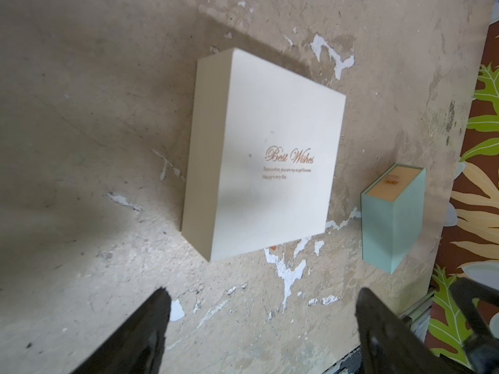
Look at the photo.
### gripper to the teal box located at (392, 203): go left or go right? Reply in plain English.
To line up with the teal box located at (392, 203), the gripper must shift right.

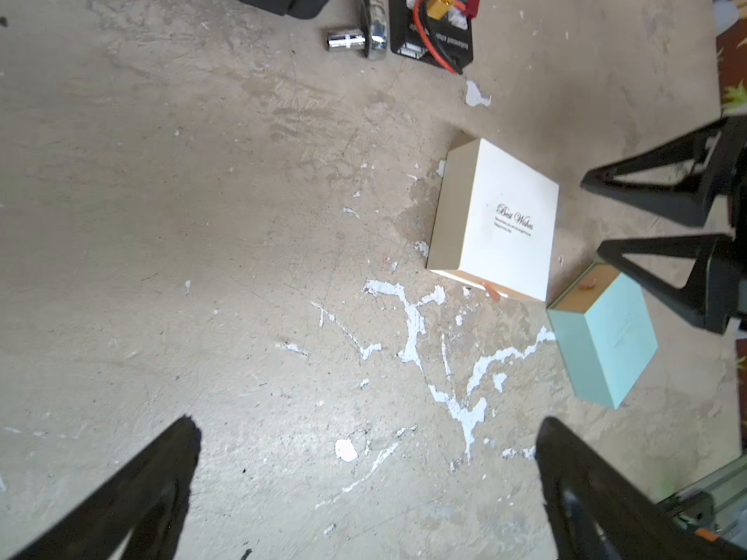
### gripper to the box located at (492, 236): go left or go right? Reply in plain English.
To line up with the box located at (492, 236), the gripper must shift right.

